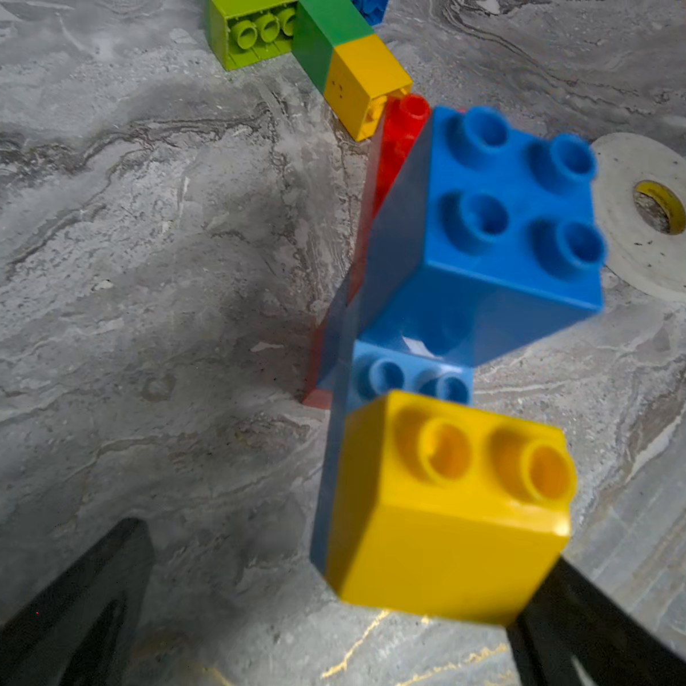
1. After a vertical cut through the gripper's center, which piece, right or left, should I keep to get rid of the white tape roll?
Left
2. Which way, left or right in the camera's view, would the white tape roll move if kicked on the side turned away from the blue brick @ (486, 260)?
Left
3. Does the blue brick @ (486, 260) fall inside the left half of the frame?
No
